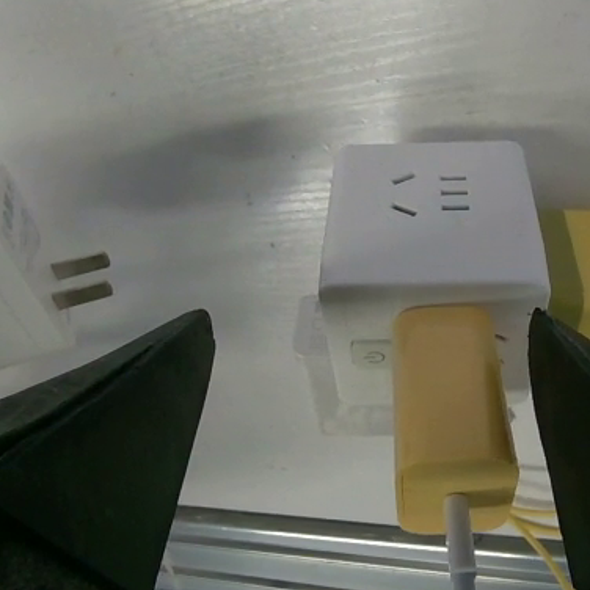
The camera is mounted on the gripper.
To protect a centred gripper from the white socket adapter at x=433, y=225, on which side should a bumper pad go, right or left? right
Pulling the yellow plug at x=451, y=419 toward the side edge of the photo it's farthest from: left or right? left
With scissors working down from the picture's top, which of the white socket adapter or the yellow plug do they reach first? the white socket adapter
